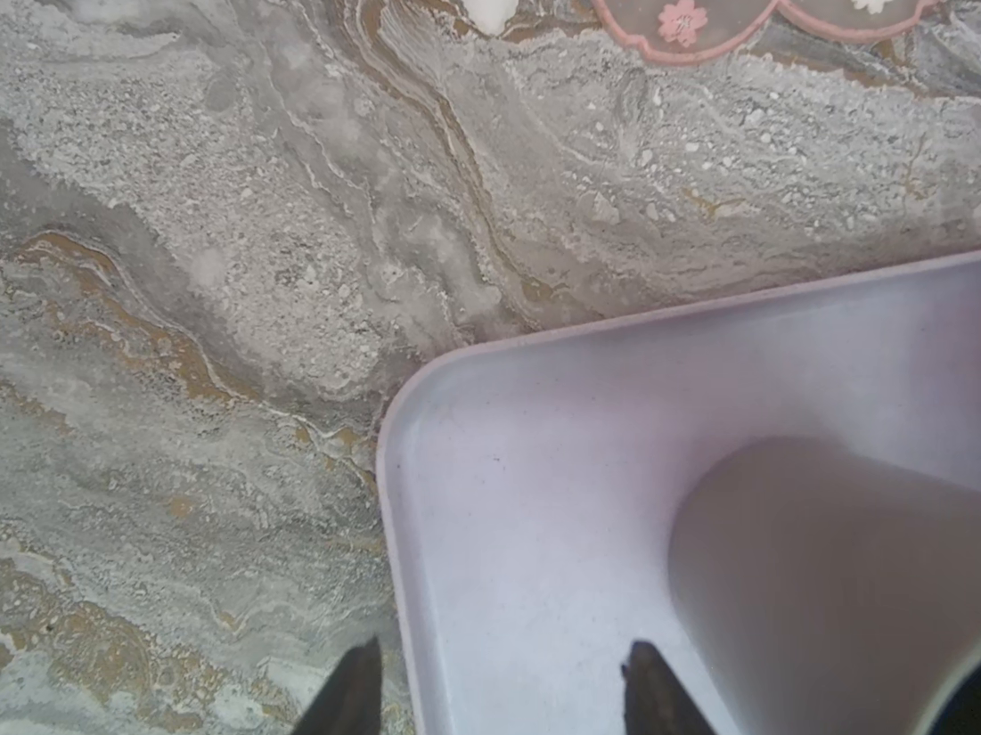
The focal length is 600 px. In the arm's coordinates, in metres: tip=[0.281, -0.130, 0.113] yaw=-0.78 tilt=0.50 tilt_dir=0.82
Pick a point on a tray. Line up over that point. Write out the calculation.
Tray: at (548, 440)
Where the gripper would land: (501, 510)
Offset right in the picture ≈ 0.016 m
Offset up in the picture ≈ 0.021 m
Picture right, in the arm's axes = (cos(yaw), sin(yaw)) = (cos(-0.78), sin(-0.78)) = (0.711, -0.703)
Picture up, in the arm's axes = (-sin(yaw), cos(yaw)) = (0.703, 0.711)
Move = offset right * picture right + offset up * picture up = 0.016 * (0.711, -0.703) + 0.021 * (0.703, 0.711) = (0.026, 0.004) m
New position = tip + move = (0.281, -0.130) + (0.026, 0.004) = (0.307, -0.126) m
Length of the move = sqrt(0.026^2 + 0.004^2) = 0.026 m
Lined up before the move (within 0.02 m)? 0.026 >= 0.02, so no
